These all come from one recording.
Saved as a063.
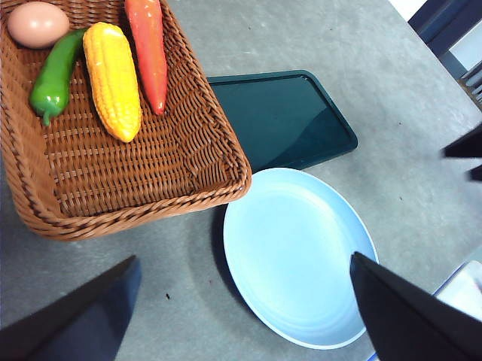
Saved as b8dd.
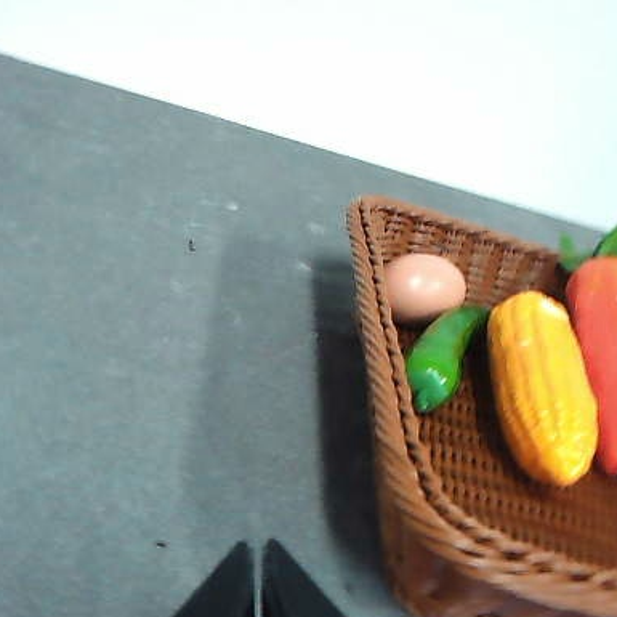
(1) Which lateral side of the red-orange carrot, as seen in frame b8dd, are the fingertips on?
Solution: Left.
